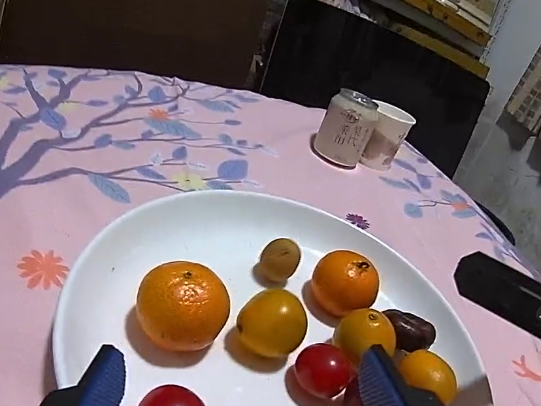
From the camera's view, to catch the larger mandarin at (183, 305) before it topples sideways into the yellow-orange fruit at (272, 321), put the support on its left or right side?
A) right
B) left
A

From the viewpoint of someone facing the lens, which side is the small brownish-yellow fruit at (280, 259) on when compared to the larger mandarin at (183, 305), left or right?
A) right
B) left
B

If the items were numbered upward starting from the bottom of the picture, which of the yellow-orange fruit at (272, 321) or the small brownish-yellow fruit at (280, 259) gets the larger number?
A) the small brownish-yellow fruit
B) the yellow-orange fruit
A

